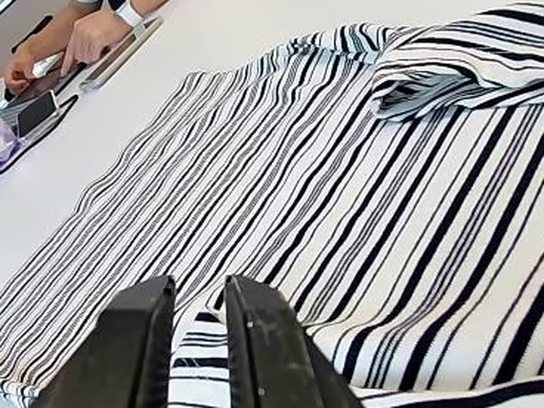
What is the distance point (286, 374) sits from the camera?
0.062 meters

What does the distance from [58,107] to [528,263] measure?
26.74 inches

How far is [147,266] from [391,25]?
0.734 ft

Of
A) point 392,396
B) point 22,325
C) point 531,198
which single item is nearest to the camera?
point 392,396

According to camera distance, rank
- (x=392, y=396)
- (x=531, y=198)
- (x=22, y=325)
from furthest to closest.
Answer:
(x=22, y=325), (x=531, y=198), (x=392, y=396)

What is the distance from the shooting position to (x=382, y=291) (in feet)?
0.555

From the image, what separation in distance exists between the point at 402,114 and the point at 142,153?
0.757 feet

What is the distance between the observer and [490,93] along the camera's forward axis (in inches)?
8.63

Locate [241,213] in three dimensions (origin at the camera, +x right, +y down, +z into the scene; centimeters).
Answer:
(-1.7, 0.6, 25.5)

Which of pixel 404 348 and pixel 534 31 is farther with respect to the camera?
pixel 534 31

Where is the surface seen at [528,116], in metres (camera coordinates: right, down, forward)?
(0.102, -0.034, 0.202)

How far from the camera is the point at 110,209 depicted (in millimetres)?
346

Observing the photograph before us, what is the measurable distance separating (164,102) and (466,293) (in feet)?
1.189

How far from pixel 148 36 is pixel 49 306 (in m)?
0.512

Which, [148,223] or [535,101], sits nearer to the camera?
[535,101]

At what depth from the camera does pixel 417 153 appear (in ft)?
0.715

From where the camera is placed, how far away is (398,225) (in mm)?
191

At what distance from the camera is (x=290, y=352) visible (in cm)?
6.6

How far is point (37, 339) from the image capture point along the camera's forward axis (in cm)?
25.9

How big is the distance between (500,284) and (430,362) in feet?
0.117

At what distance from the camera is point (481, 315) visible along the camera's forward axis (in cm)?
14.2

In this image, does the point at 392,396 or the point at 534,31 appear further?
the point at 534,31

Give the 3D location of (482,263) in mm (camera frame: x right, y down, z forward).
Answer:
(70, 21, 160)
